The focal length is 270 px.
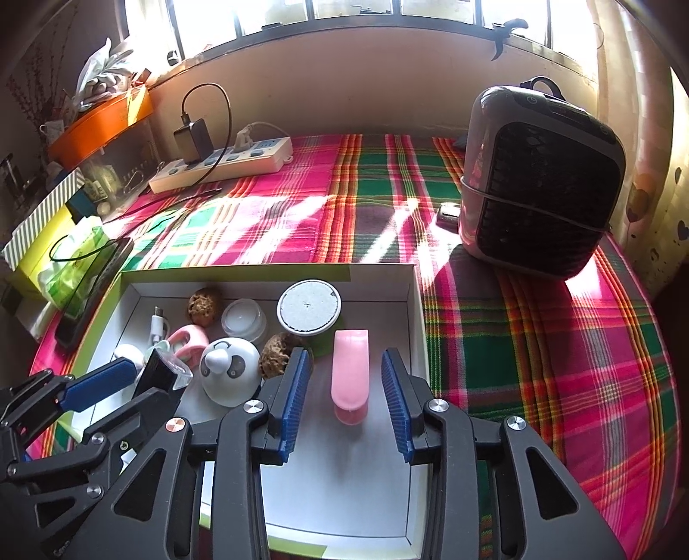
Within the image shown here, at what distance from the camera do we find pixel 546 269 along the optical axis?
15.1 centimetres

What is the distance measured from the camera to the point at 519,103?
93 mm

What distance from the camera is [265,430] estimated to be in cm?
7.1

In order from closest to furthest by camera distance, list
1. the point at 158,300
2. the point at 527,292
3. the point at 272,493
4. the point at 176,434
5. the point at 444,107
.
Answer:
the point at 176,434
the point at 272,493
the point at 527,292
the point at 158,300
the point at 444,107

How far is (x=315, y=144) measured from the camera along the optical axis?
0.367 m

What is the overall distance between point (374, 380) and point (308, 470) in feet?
0.200

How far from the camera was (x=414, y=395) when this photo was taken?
3.24 inches

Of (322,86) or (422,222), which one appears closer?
(422,222)

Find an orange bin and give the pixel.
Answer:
(101, 125)

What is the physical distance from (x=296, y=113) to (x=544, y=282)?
454mm

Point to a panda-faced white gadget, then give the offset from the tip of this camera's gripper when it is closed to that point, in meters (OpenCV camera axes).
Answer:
[226,377], offset (-0.063, 0.011, -0.002)

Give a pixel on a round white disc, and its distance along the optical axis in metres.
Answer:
[309,306], 0.135 metres

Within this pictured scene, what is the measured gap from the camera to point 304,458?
0.115 metres

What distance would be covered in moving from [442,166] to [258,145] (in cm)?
25.5

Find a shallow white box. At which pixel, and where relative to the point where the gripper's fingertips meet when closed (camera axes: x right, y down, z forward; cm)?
(416,302), offset (3.7, -3.0, 0.3)

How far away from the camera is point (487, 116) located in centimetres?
11.1

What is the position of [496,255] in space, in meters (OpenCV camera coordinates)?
(0.109, -0.024, 0.164)

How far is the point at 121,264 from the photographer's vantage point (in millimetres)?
233

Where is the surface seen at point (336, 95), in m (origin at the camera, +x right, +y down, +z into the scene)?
(-0.010, -0.327, 0.363)

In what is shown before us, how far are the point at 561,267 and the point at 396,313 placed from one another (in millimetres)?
130

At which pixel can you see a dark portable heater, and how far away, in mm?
(538, 190), 117 mm

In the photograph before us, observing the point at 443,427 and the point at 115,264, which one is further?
the point at 115,264
